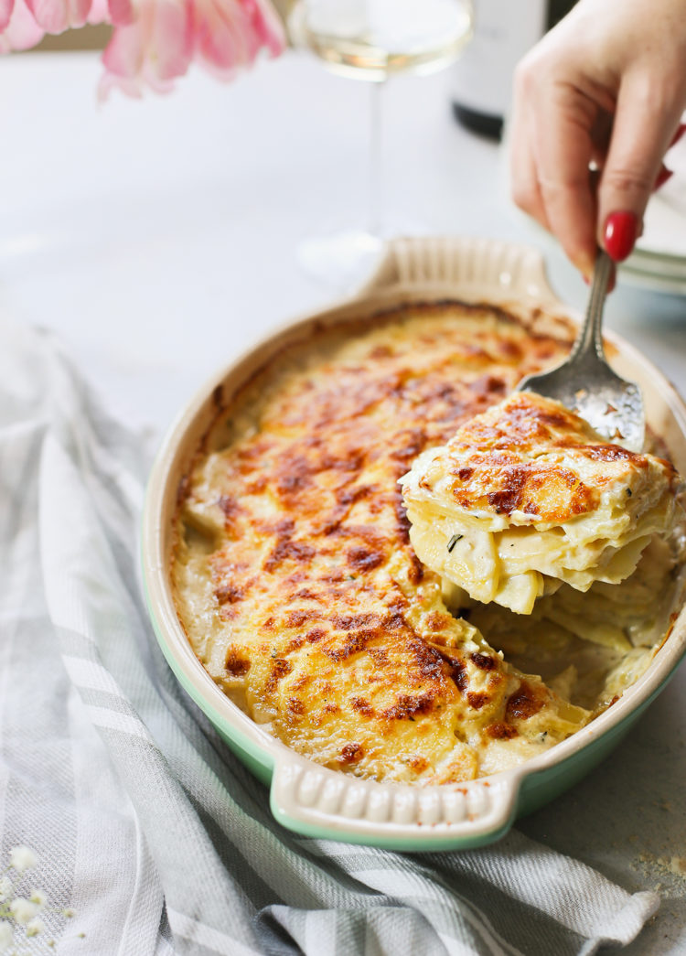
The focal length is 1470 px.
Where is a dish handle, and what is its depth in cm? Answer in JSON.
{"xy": [391, 808], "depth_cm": 48.1}
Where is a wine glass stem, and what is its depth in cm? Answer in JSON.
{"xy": [374, 161], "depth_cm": 82.8}
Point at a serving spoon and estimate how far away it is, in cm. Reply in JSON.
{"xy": [594, 376], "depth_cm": 62.8}
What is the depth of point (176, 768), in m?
0.553
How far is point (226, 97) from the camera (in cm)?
99.9
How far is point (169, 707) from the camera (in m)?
0.582
